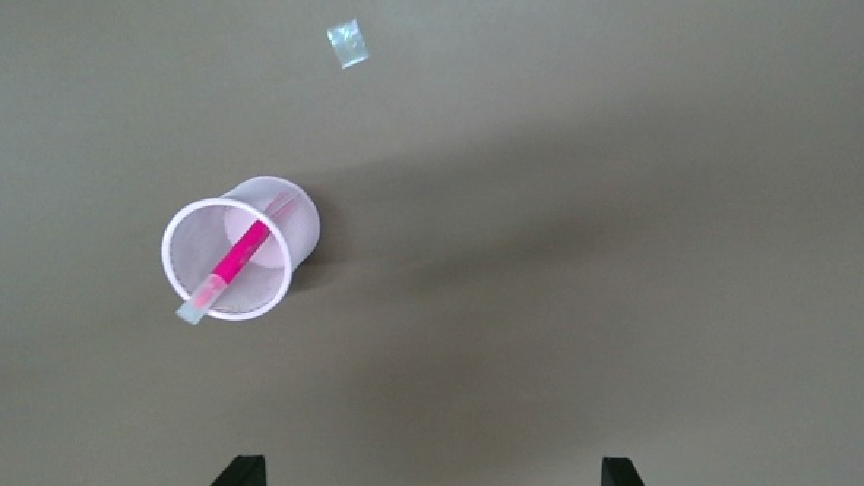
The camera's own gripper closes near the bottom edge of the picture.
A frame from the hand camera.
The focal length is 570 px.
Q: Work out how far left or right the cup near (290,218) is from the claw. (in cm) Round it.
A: Left: 13 cm.
